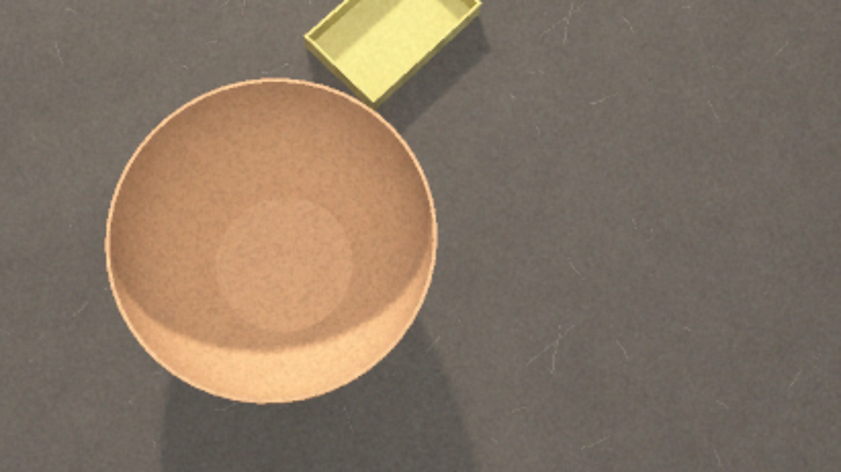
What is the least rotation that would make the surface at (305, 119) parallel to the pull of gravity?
19 deg
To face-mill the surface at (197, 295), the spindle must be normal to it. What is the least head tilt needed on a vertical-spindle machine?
43 deg
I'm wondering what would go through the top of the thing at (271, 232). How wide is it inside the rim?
14.7 cm
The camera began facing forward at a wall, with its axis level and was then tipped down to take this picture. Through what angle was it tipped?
77 deg
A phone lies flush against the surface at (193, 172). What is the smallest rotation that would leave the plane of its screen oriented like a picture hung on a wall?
31 deg
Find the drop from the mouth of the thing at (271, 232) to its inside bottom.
7.6 cm
